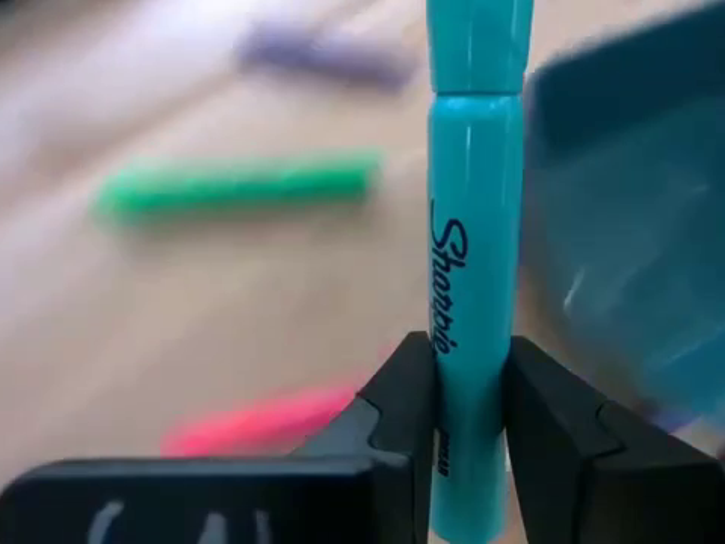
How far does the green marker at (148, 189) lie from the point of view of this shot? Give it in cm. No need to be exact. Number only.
22
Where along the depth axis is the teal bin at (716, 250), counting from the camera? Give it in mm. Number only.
258
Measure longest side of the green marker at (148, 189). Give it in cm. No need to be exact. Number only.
13
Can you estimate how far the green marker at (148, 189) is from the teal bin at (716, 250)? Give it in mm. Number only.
285
